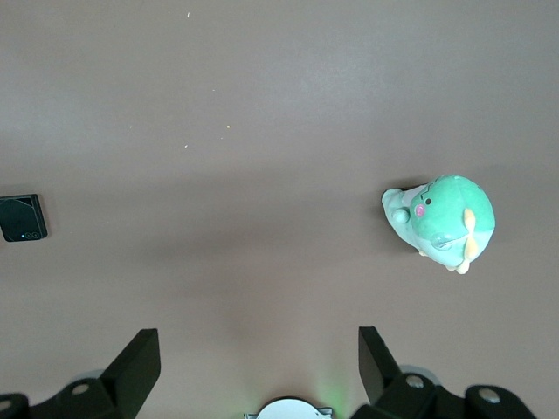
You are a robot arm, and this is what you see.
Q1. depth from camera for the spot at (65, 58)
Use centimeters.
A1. 54.6 centimeters.

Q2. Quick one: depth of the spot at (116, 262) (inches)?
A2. 25.0 inches.

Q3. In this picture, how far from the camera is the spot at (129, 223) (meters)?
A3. 0.615 meters.

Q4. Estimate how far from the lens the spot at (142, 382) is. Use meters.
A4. 0.131 meters.

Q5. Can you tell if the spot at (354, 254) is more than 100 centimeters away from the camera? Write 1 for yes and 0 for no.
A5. 0

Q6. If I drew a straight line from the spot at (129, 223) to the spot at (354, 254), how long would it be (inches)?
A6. 16.3 inches.

